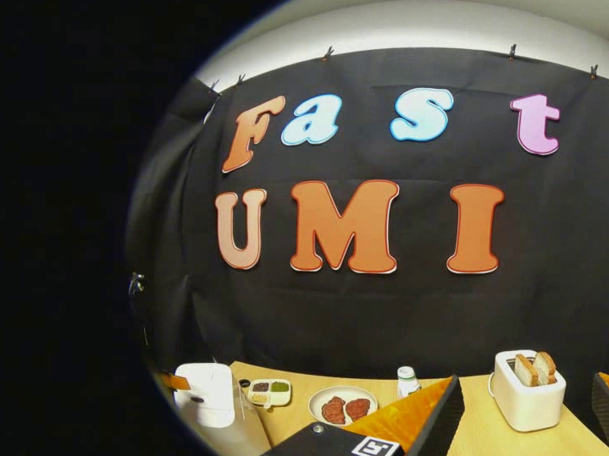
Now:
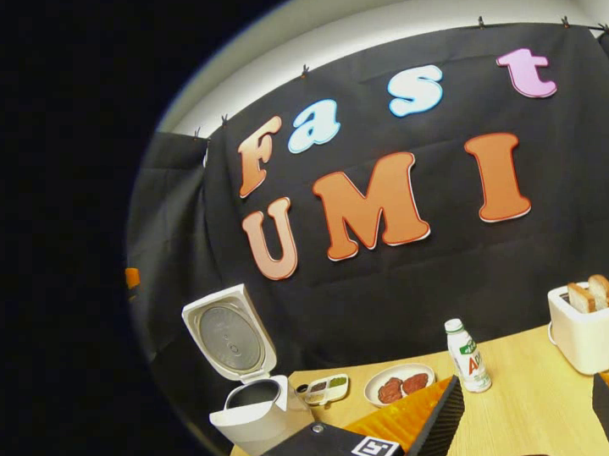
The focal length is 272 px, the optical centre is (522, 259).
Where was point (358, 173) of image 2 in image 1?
[340, 188]
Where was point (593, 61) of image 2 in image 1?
[603, 123]
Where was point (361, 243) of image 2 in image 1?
[326, 260]
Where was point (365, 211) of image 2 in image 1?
[337, 230]
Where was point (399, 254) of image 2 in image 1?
[360, 281]
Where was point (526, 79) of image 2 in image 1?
[531, 132]
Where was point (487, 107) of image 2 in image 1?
[484, 154]
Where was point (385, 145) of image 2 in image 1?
[375, 166]
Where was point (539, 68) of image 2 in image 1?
[548, 120]
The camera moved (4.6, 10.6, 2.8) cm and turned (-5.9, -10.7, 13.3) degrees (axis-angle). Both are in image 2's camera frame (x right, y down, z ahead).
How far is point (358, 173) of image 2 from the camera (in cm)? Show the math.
In image 1: (340, 188)
Lens distortion: too large to triangulate
Depth ≈ 65.1 cm
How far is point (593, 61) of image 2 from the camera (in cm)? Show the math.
In image 1: (603, 123)
Lens distortion: too large to triangulate
Depth ≈ 71.3 cm
